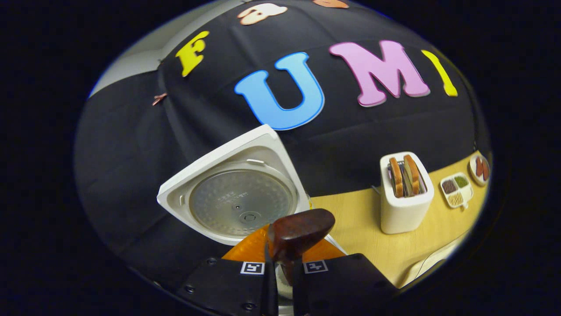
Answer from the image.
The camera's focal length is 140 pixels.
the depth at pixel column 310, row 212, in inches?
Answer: 2.8 in.
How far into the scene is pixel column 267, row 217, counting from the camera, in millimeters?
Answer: 226 mm.
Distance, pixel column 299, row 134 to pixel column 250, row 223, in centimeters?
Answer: 37.6 cm.
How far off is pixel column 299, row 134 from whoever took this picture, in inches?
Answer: 19.4 in.
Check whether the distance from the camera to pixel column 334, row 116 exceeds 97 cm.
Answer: No.
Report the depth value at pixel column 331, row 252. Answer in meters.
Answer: 0.079 m.
